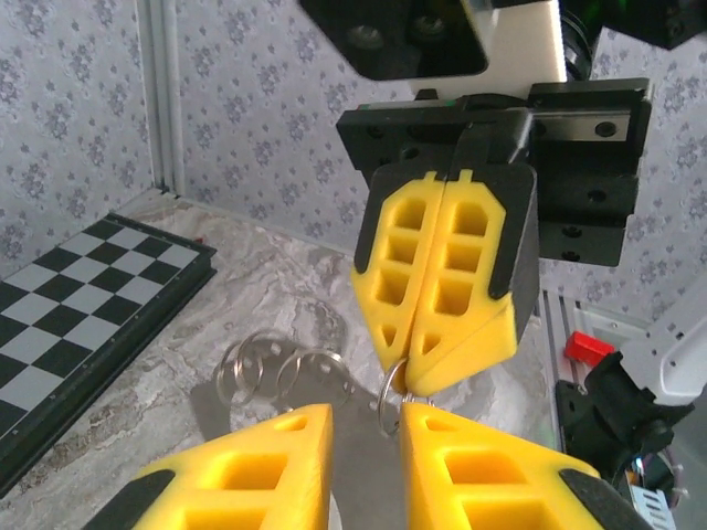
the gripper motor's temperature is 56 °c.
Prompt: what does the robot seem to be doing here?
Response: handling thin metal rings

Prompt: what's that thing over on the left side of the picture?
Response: it's a black-and-white chessboard with a dark frame.

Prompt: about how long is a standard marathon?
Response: a marathon is about 42.2 kilometers long.

Prompt: How far apart are the black-and-white chessboard located at (77, 298) and the spot at pixel (21, 306) in real space, point to point?
Response: 55 mm

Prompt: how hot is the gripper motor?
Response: 56 °c

Prompt: Camera-to-black-and-white chessboard located at (77, 298) range?
Response: 509 mm

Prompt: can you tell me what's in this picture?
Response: two yellow-fingered robot grippers are near some thin metal rings over a marble-patterned surface, with a checkered board on the left and floral-patterned walls behind.

